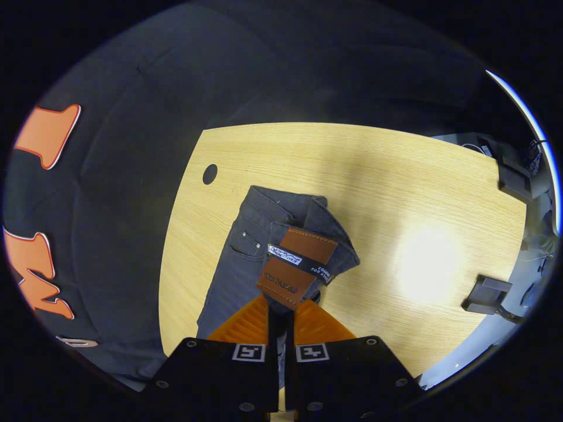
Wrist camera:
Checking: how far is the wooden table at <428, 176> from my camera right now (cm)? 19.8 centimetres
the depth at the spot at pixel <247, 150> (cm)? 36.8 centimetres
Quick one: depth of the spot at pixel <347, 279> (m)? 0.229 metres
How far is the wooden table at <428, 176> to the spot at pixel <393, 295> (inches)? 7.5 inches
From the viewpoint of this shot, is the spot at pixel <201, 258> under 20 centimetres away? no
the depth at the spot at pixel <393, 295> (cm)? 19.2 centimetres
